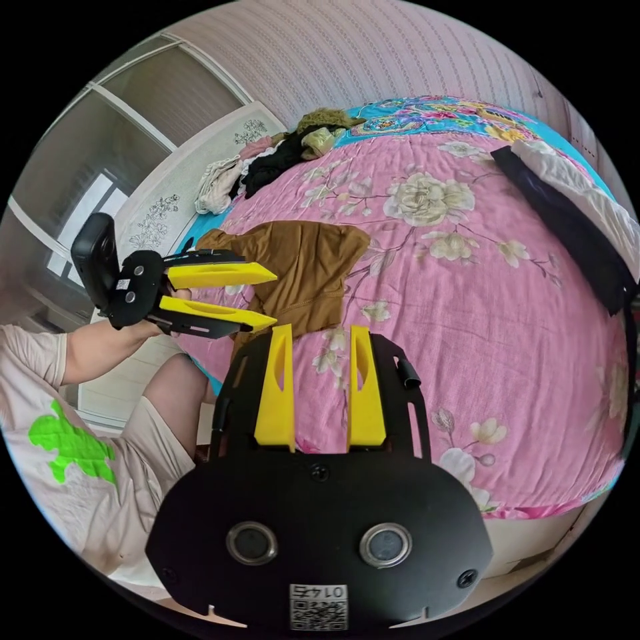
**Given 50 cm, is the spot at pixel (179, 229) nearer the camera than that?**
no

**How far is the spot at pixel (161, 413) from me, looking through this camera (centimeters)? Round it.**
about 42 cm

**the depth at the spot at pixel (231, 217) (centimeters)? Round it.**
about 73 cm

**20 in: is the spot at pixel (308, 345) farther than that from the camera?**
no

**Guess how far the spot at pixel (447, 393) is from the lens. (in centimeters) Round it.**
about 19 cm

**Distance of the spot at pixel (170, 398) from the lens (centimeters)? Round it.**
about 47 cm

